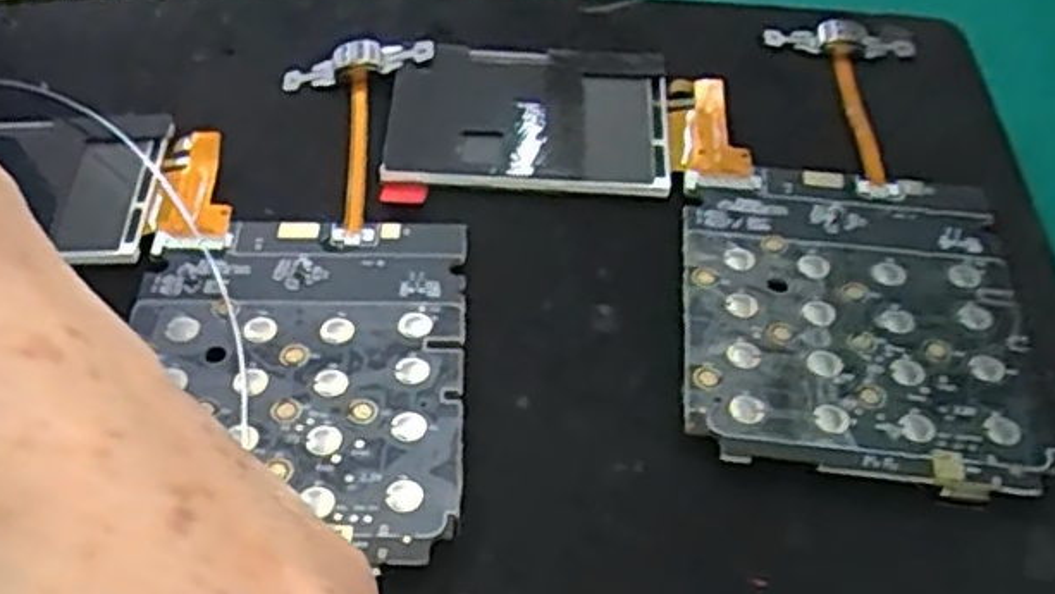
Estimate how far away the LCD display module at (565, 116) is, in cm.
22.5
